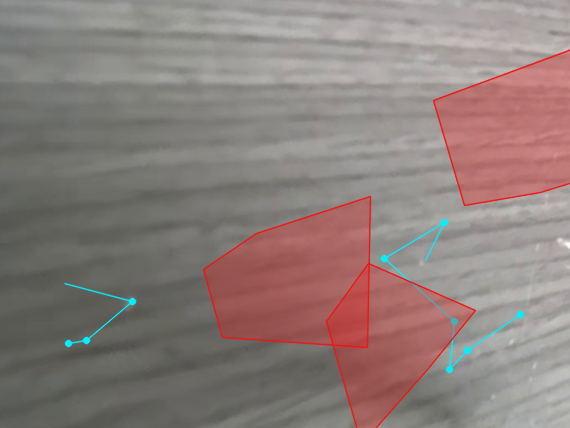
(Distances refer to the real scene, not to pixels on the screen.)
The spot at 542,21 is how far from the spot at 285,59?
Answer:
They're about 52 mm apart.
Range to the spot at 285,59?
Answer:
The camera is 94 mm from the spot at 285,59.
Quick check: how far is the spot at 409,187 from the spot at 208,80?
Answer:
The distance is about 35 mm.
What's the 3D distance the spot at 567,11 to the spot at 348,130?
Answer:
Estimated: 54 mm.
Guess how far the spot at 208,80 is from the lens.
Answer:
Maybe 92 mm.
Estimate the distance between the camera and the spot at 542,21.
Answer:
103 mm.
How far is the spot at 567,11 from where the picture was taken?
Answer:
Maybe 105 mm.
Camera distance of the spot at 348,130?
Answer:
95 mm from the camera.
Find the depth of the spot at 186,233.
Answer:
I'd estimate 91 mm.
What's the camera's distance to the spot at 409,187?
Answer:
Roughly 97 mm from the viewpoint.
